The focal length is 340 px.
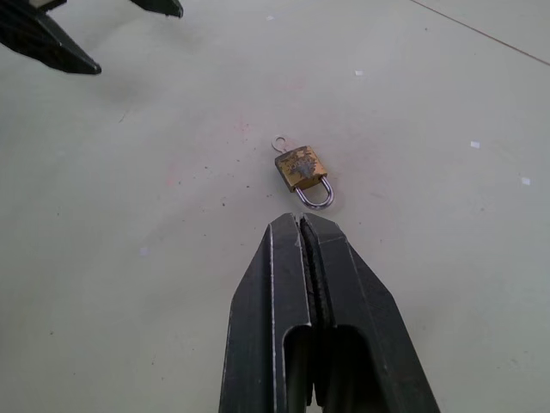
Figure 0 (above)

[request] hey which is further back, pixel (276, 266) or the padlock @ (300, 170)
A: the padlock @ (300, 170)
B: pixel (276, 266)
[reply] A
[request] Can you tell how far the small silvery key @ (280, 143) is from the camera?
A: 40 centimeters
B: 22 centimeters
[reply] B
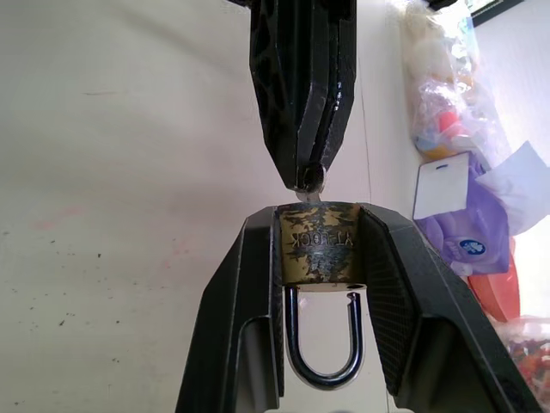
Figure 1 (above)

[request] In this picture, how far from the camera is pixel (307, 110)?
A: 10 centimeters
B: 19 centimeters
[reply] A
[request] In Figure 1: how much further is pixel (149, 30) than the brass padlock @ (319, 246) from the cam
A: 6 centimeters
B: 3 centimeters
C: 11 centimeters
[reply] C
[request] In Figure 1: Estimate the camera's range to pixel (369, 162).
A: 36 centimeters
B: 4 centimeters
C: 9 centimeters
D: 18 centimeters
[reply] A
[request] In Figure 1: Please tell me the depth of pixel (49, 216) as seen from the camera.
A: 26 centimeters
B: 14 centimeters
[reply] B
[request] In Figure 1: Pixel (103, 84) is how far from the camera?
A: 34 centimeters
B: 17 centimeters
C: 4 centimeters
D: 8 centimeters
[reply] B
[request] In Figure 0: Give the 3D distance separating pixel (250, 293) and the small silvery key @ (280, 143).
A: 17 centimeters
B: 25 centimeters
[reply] A
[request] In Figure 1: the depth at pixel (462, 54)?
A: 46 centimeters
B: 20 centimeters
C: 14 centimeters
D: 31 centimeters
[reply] A
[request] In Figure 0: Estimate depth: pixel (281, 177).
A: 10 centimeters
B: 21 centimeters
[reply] B
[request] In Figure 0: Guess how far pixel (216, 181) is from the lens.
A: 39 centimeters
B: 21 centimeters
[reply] B
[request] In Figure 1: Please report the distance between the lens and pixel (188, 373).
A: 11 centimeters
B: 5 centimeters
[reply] B
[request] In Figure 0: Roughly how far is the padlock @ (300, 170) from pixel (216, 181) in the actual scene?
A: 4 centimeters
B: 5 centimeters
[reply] B
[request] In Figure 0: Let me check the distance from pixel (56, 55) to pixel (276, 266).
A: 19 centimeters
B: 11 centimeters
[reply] A
